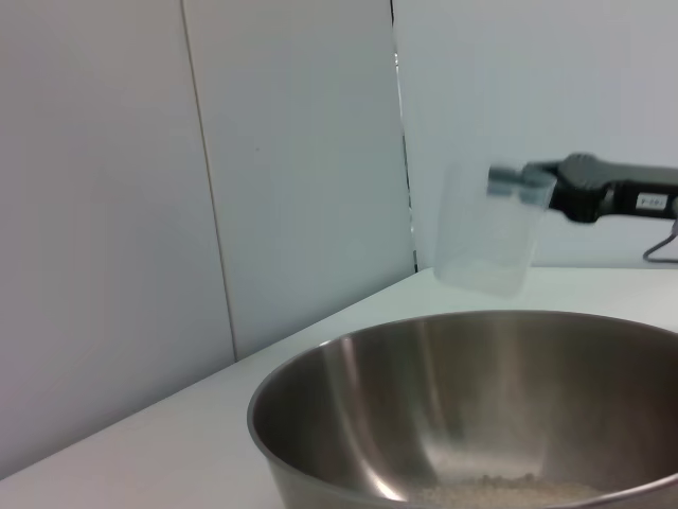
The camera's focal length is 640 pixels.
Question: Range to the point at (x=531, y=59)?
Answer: 79.0 centimeters

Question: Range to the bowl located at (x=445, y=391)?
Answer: 40.2 centimeters

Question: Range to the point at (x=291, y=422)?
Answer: 33.9 centimeters

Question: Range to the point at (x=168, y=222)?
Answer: 59.1 centimeters

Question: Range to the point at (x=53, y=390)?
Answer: 51.3 centimeters

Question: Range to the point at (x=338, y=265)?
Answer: 80.1 centimeters

